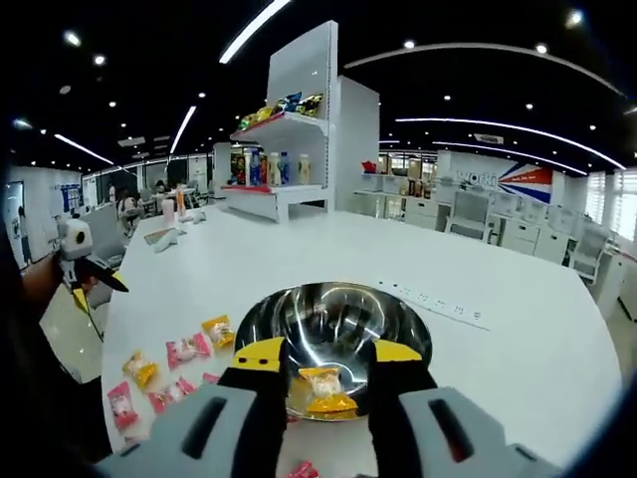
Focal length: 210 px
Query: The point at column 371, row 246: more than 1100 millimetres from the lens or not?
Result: no
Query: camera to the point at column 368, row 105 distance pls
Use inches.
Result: 117.0 inches
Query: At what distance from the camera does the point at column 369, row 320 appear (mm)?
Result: 238 millimetres
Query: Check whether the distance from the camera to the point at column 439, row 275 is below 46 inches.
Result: yes
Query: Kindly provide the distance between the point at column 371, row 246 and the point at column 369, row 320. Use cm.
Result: 48.0 centimetres
